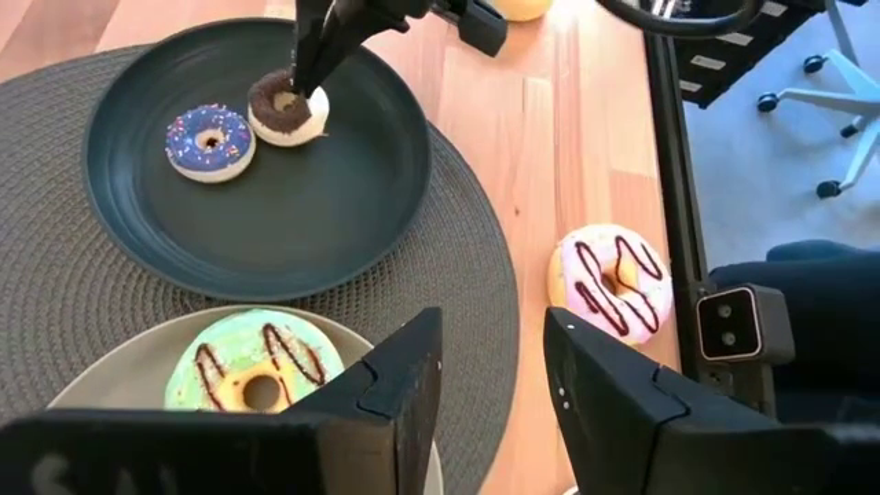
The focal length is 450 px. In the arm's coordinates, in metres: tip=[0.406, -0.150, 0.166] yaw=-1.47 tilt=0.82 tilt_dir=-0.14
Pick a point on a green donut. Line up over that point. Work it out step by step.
Green donut: at (255, 365)
Going straight down, the gripper lands at: (392, 403)
Gap right in the picture ≈ -0.071 m
Gap up in the picture ≈ 0.012 m
Picture right, in the arm's axes = (cos(yaw), sin(yaw)) = (cos(-1.47), sin(-1.47)) = (0.101, -0.995)
Picture up, in the arm's axes = (-sin(yaw), cos(yaw)) = (0.995, 0.101)
Move = gap right × picture right + gap up × picture up = -0.071 × (0.101, -0.995) + 0.012 × (0.995, 0.101) = (0.005, 0.072) m
New position = tip + move = (0.406, -0.150) + (0.005, 0.072) = (0.411, -0.078) m
Length of the move = √(0.005² + 0.072²) = 0.072 m
Lined up to begin with (within 0.02 m)? 0.072 ≥ 0.02, so no
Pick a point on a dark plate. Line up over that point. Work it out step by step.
Dark plate: at (316, 206)
Going straight down, the gripper lands at: (392, 403)
Gap right in the picture ≈ -0.054 m
Gap up in the picture ≈ 0.118 m
Picture right, in the arm's axes = (cos(yaw), sin(yaw)) = (cos(-1.47), sin(-1.47)) = (0.101, -0.995)
Picture up, in the arm's axes = (-sin(yaw), cos(yaw)) = (0.995, 0.101)
Move = gap right × picture right + gap up × picture up = -0.054 × (0.101, -0.995) + 0.118 × (0.995, 0.101) = (0.112, 0.066) m
New position = tip + move = (0.406, -0.150) + (0.112, 0.066) = (0.518, -0.084) m
Length of the move = √(0.112² + 0.066²) = 0.130 m
Lined up to begin with (within 0.02 m)? 0.130 ≥ 0.02, so no
